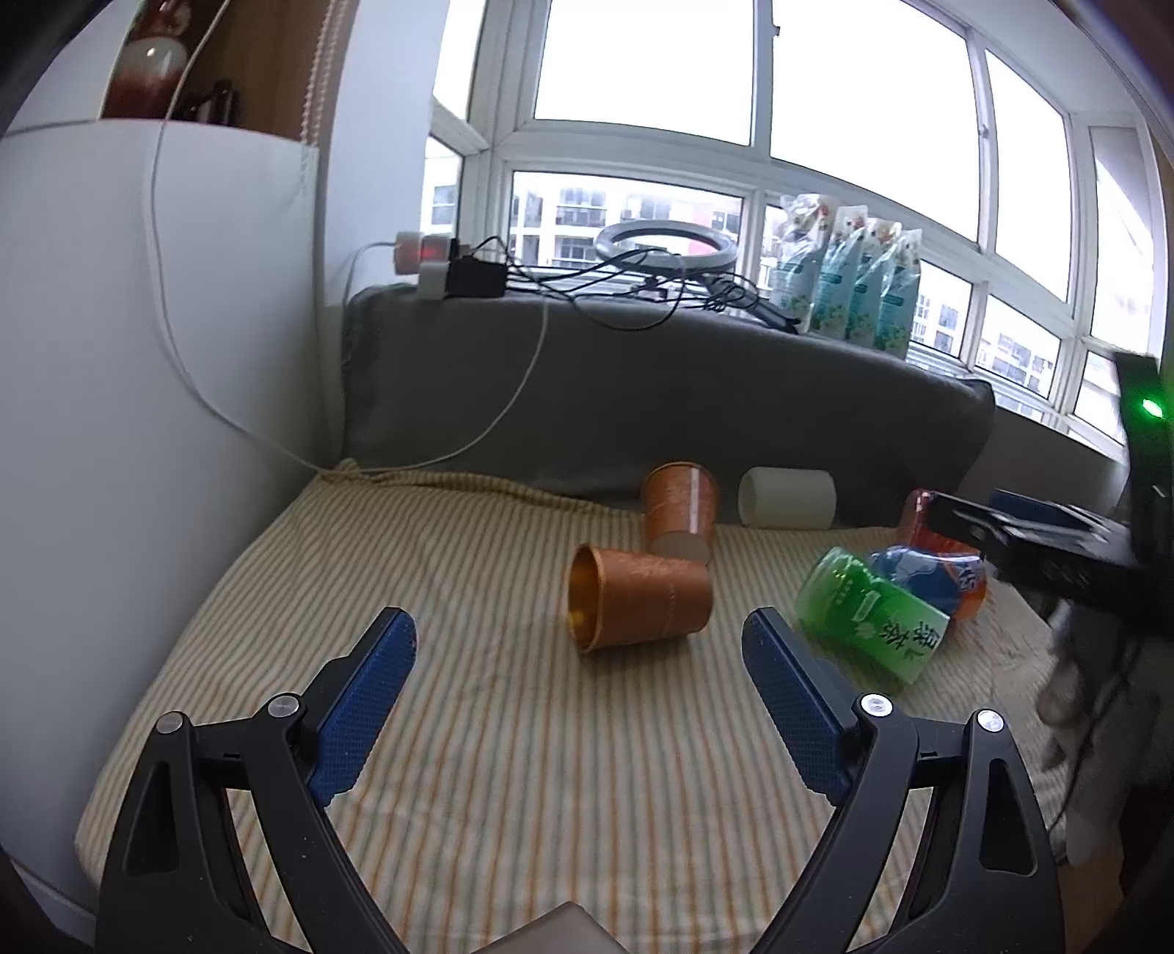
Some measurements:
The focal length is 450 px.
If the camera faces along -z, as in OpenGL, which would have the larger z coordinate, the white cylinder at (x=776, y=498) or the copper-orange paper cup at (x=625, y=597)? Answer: the copper-orange paper cup
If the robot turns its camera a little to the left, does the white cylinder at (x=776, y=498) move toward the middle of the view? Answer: no
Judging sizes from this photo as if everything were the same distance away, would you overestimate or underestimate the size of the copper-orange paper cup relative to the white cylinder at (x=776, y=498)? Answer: overestimate
